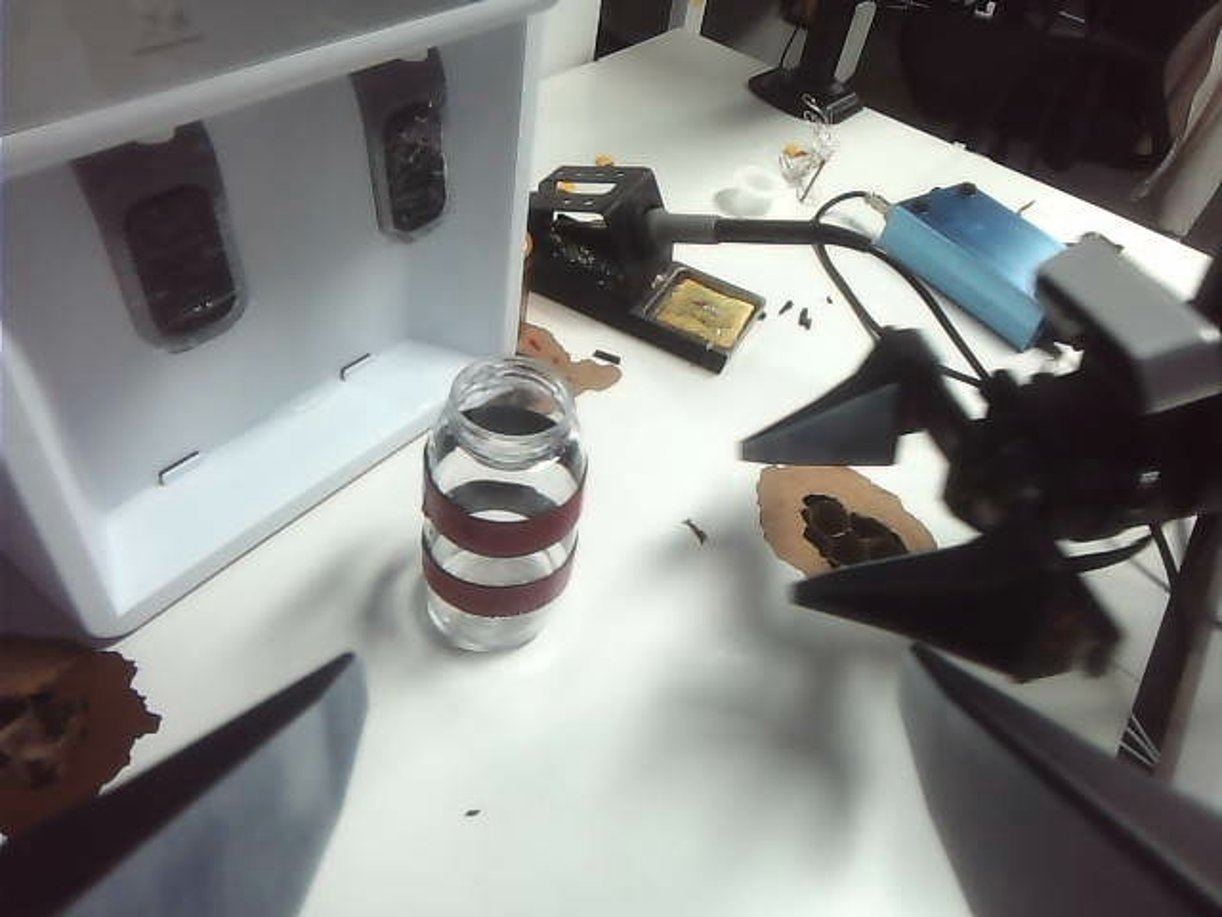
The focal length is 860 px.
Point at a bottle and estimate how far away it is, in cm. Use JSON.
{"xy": [503, 449], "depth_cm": 30.1}
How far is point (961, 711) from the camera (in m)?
0.086
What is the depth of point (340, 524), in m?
0.413
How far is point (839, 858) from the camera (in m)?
0.346
